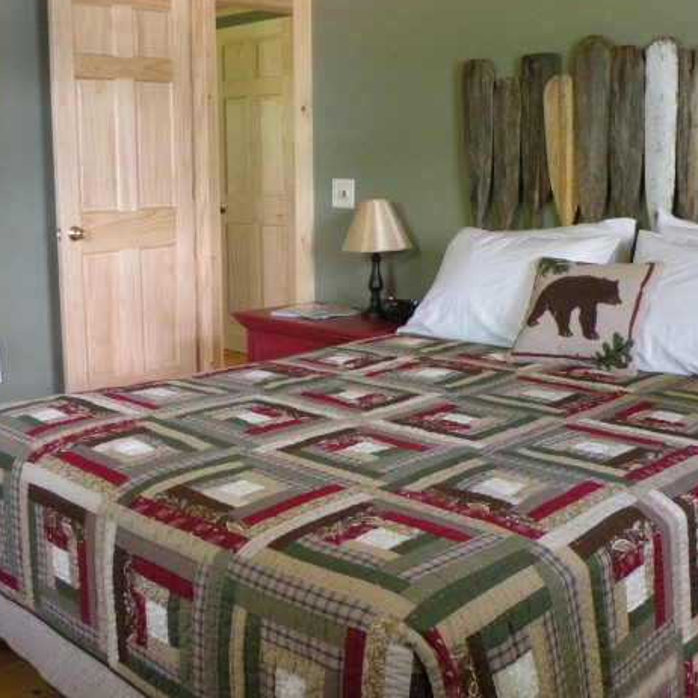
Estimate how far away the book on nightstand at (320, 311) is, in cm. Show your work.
Endpoints: (270, 312), (359, 312)
True span ≈ 35.4 cm
Apparent span = 359 − 270 = 89 px
Focal length ≈ 1020 px
Depth = focal length × true span ÷ apparent span = 1020 × 35.4 ÷ 89 = 405.7 cm
